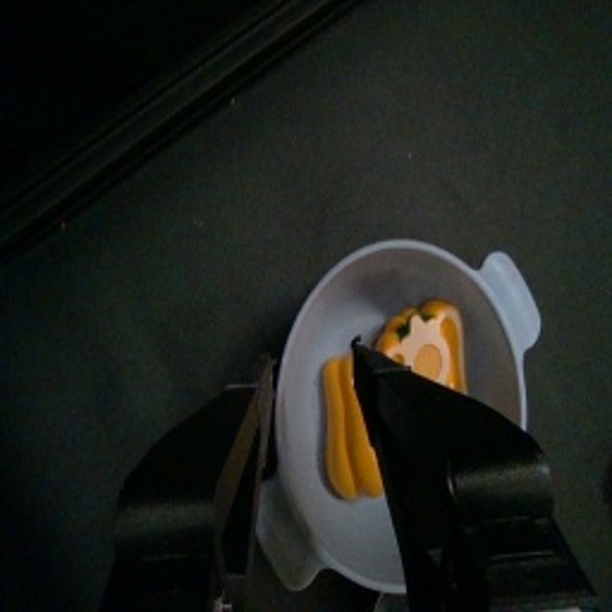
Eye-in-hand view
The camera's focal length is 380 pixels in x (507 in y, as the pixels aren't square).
What's the distance to point x=562, y=206 from the camera position? Use a full sentence.
Point x=562, y=206 appears at a camera distance of 22 cm.

Need depth of point x=230, y=209 from the camera. Use a full sentence.
Relative to the camera, point x=230, y=209 sits at a depth of 20 cm.

how far between point x=178, y=290 and point x=584, y=381
Tell me briefly.
Straight-line distance, point x=178, y=290 to point x=584, y=381: 24 cm.

quick q: point x=178, y=290 under 40 cm from the cam? Write 1 for yes and 0 for no.
1

how far away is point x=369, y=197 from the camera in this shot
Use a full sentence.
Point x=369, y=197 lies at roughly 21 cm from the camera.

How far off is point x=584, y=381 from whoever took this picture? Use a full sentence.
Looking through the camera, point x=584, y=381 is about 22 cm away.

Point x=230, y=209 and point x=369, y=197: distance? Use a full sentence.
The Euclidean distance from point x=230, y=209 to point x=369, y=197 measures 8 cm.

What distance separates point x=539, y=178 from point x=562, y=206? Use a full sentence.
In the real scene, point x=539, y=178 and point x=562, y=206 are separated by 2 cm, point to point.

